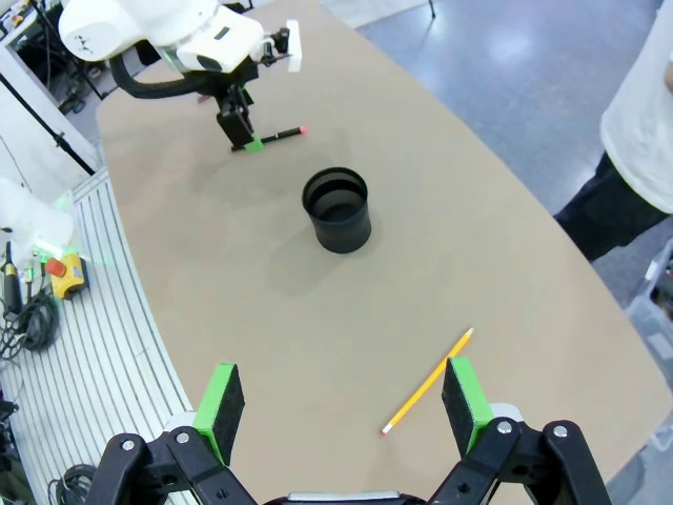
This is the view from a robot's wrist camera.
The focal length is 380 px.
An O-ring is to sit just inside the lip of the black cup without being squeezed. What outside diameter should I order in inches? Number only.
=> 2.9
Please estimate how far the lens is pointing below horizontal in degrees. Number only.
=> 67
